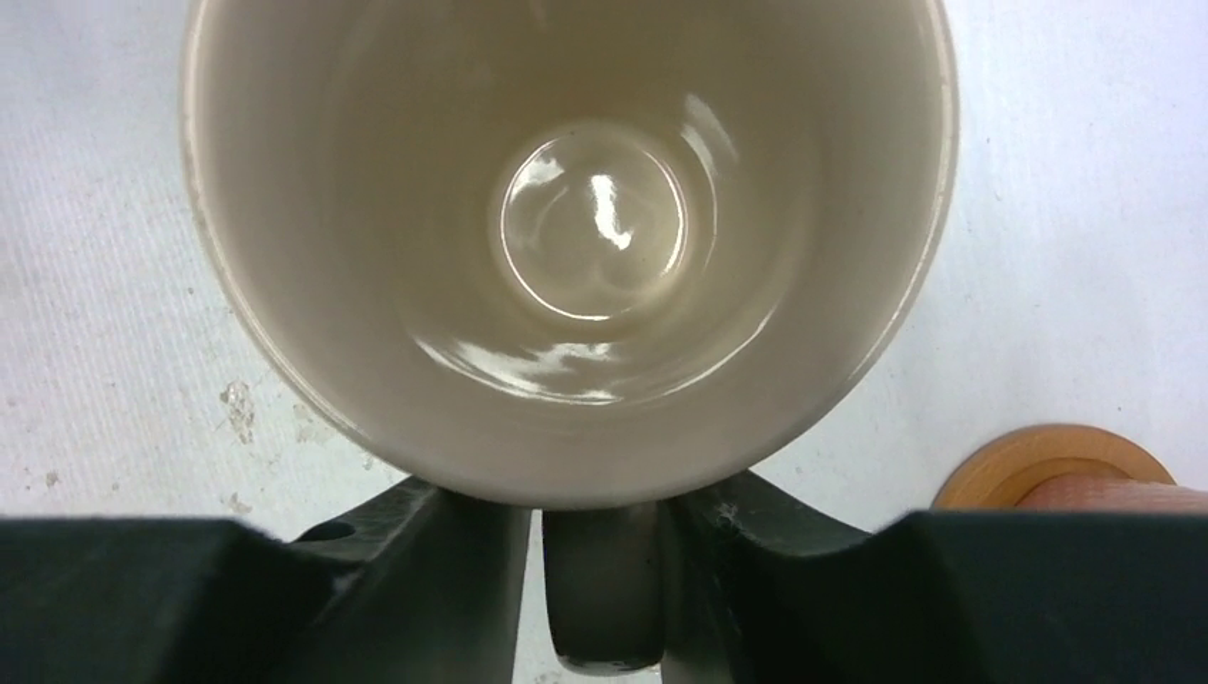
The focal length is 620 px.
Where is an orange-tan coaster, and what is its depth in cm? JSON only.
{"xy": [1042, 452], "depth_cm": 20.7}
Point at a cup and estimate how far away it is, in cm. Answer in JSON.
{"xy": [571, 213], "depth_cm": 14.0}
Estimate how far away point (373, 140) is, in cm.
10.4
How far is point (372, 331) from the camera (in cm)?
9.5
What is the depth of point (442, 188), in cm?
12.2
